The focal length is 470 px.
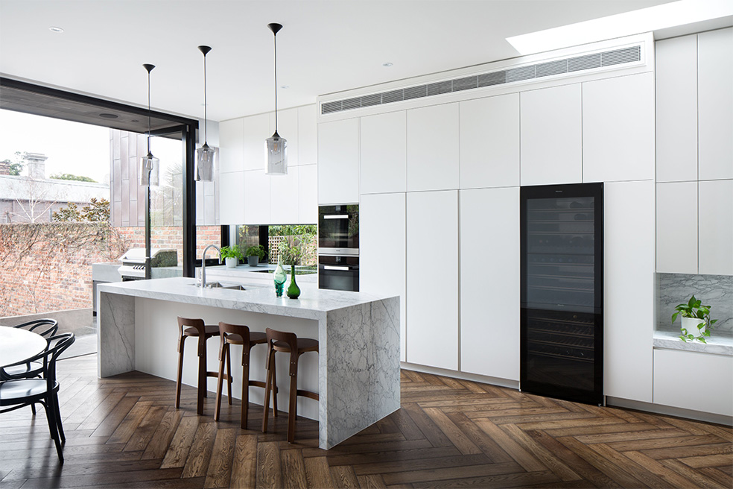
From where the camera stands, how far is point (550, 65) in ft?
12.5

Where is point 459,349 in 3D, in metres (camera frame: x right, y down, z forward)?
(0.84, 0.96, 4.29)

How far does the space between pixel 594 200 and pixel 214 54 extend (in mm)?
3277

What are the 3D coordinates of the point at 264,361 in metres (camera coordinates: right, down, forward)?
(-0.80, 0.91, 3.66)

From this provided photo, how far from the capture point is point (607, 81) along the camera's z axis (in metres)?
3.61

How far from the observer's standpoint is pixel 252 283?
18.8 ft

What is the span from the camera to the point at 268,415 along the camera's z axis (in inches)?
132

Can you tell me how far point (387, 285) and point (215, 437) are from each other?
7.22 ft

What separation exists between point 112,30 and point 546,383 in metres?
4.29

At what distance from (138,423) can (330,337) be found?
161 cm

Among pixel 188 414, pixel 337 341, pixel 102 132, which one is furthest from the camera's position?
pixel 102 132

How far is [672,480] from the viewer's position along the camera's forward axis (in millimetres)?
2557

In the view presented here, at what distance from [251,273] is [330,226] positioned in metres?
1.32

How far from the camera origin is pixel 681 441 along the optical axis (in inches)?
120

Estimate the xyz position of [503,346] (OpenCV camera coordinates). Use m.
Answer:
(1.18, 0.88, 4.06)

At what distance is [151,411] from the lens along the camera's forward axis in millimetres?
3553

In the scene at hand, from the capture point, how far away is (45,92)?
4.72 meters

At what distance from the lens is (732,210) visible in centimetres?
333

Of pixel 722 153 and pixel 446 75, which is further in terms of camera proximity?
pixel 446 75

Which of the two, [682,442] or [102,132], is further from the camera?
[102,132]

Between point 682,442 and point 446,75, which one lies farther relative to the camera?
point 446,75

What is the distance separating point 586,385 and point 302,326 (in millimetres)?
2270

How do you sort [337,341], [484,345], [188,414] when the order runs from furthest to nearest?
1. [484,345]
2. [188,414]
3. [337,341]
